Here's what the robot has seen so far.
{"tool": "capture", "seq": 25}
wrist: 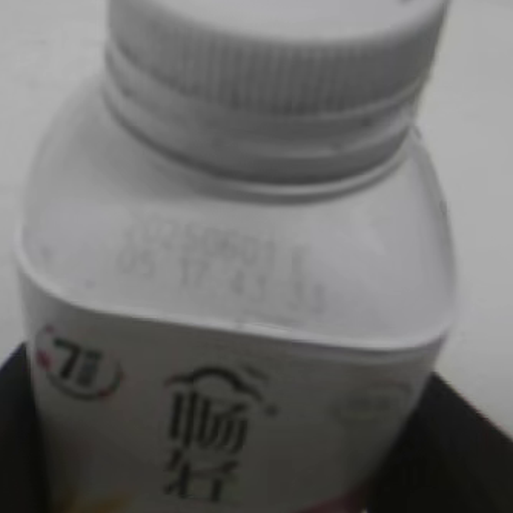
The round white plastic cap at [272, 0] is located seven centimetres from the end effector's fingertips.
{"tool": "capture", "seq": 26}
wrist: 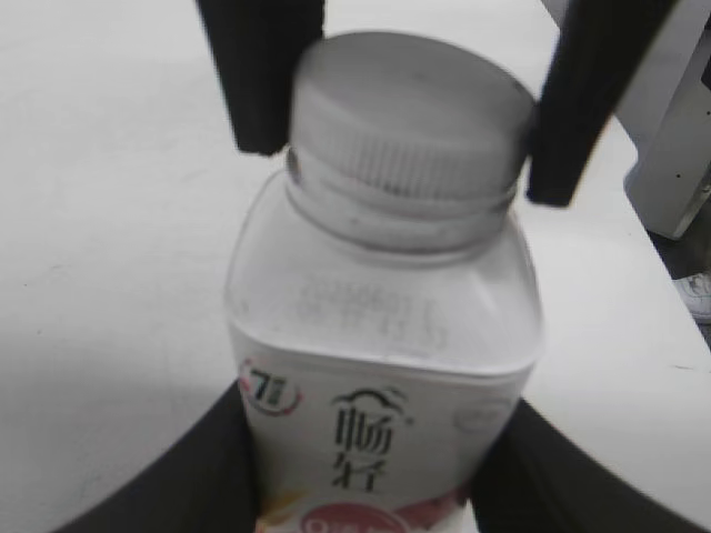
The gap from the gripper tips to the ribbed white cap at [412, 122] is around seven centimetres.
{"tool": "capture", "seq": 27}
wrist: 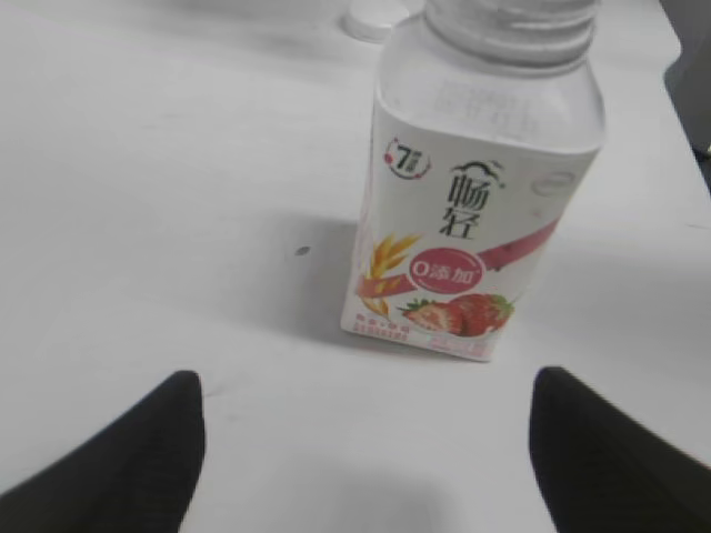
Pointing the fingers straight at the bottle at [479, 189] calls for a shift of three centimetres right and four centimetres up.
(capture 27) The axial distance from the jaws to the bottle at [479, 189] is two centimetres.
